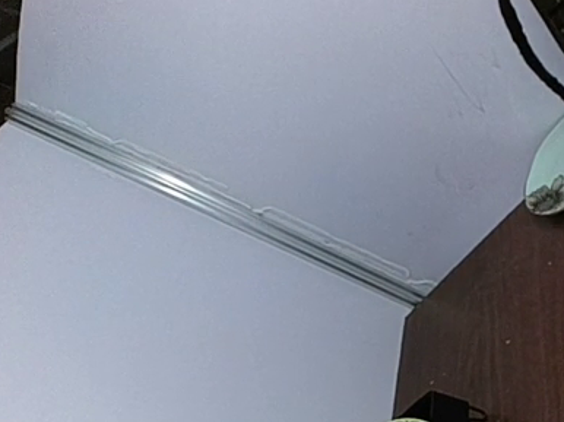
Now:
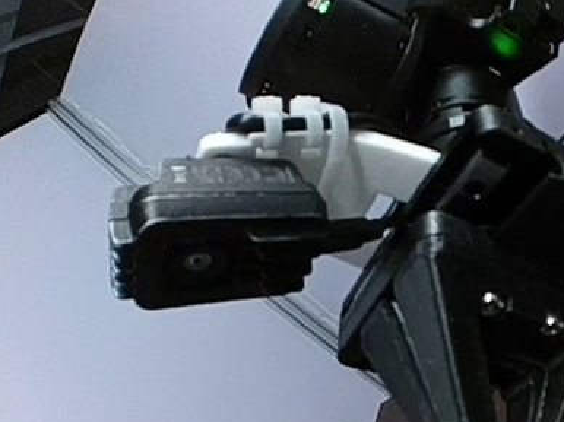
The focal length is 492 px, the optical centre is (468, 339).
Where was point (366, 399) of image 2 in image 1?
[390, 316]
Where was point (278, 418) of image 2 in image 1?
[303, 354]
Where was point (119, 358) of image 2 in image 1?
[132, 335]
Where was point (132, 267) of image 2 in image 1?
moved
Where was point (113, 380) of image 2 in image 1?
[130, 357]
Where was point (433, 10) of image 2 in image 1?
moved
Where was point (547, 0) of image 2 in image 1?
moved
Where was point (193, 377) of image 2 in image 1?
[210, 334]
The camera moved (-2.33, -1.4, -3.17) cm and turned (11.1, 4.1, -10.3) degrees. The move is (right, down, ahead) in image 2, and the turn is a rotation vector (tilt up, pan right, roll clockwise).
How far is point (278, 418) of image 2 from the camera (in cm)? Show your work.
Same point in image 1: (303, 354)
Lens distortion: too large to triangulate
Estimated depth: about 81.0 cm
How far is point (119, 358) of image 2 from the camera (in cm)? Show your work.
Same point in image 1: (132, 335)
Lens distortion: too large to triangulate
Estimated depth: about 63.2 cm
